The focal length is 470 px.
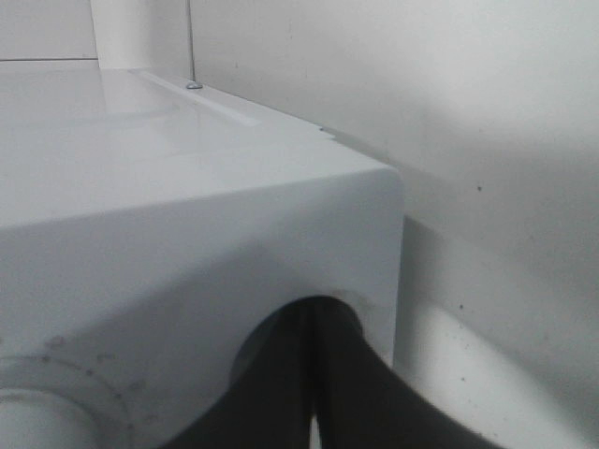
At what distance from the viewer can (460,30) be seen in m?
0.115

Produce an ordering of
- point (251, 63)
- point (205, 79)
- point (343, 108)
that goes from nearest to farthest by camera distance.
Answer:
point (343, 108), point (251, 63), point (205, 79)

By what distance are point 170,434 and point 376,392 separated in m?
0.049

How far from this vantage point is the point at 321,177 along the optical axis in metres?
0.102

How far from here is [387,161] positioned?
0.475 ft

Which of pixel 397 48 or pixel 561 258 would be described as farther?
pixel 397 48

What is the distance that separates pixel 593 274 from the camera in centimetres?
9.1

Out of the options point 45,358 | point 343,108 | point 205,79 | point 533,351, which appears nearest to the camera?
point 45,358

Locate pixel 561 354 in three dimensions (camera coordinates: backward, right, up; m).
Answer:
(-0.100, 0.055, -0.031)

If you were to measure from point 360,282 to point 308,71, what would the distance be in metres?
0.101

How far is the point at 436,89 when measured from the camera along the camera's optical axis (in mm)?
124

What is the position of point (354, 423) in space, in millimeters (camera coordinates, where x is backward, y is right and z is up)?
(-68, 8, -31)

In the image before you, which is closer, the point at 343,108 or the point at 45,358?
the point at 45,358

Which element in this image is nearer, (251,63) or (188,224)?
(188,224)

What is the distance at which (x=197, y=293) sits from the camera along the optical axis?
0.303 feet

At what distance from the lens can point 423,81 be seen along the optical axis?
12.8 cm

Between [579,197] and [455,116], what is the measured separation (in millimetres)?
37

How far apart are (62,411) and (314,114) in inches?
5.17

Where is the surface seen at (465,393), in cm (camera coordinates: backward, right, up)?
(-12.7, 4.4, -5.0)

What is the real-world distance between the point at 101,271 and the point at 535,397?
9.6 cm

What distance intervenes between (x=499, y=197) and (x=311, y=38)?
0.339ft

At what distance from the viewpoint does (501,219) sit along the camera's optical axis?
0.109 metres

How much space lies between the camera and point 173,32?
1.186ft
